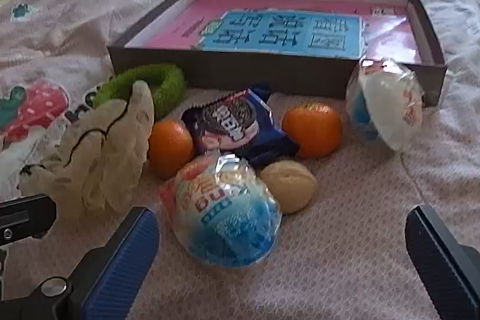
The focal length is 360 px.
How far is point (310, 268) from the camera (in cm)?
17.5
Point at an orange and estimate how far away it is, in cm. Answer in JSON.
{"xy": [312, 124], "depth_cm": 23.0}
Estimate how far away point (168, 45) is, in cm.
36.8
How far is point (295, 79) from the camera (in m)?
0.290
